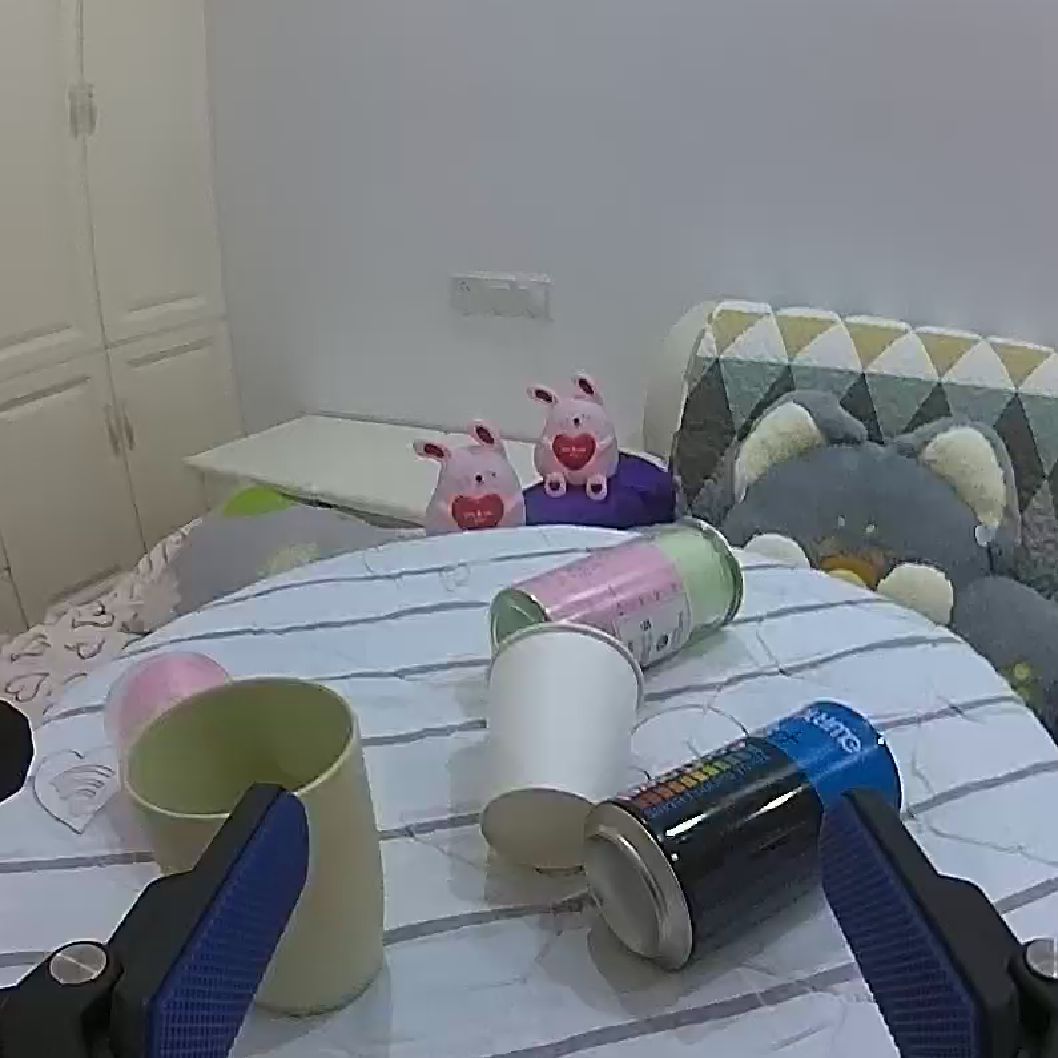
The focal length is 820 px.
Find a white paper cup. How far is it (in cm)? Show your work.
Pixel: (563, 686)
Edge pixels: (555, 869), (568, 623)
Apparent span = √((568 - 555)² + (869 - 623)²) = 246 px
Real span ≈ 10.3 cm
Distance from the camera = focal length · real span / apparent span = 820 · 10.3 / 246 = 34.3 cm
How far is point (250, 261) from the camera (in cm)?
185.5
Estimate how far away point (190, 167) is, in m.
1.75
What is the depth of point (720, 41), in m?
1.07
